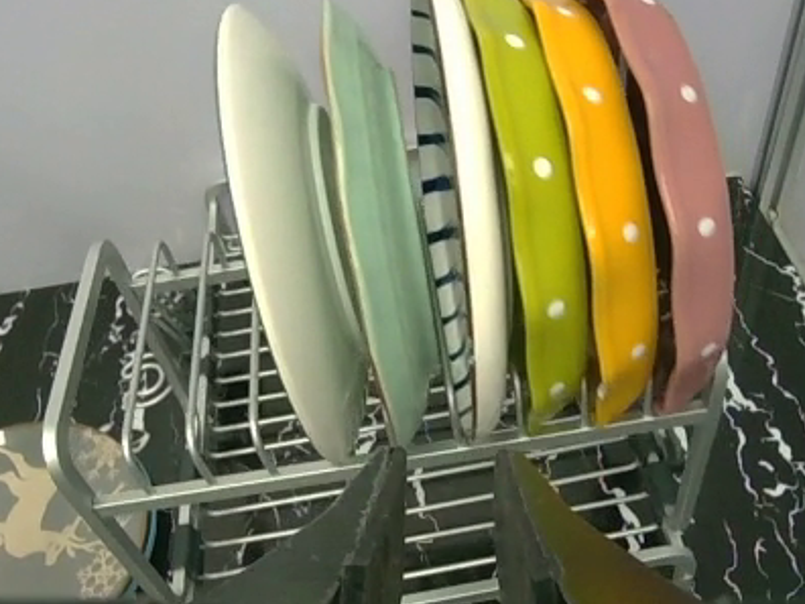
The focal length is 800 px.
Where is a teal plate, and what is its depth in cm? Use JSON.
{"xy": [379, 212], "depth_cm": 27.3}
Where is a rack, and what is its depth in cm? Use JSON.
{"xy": [452, 574], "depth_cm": 54.4}
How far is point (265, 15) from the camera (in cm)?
59.5
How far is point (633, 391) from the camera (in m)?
0.325
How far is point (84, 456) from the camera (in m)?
0.606
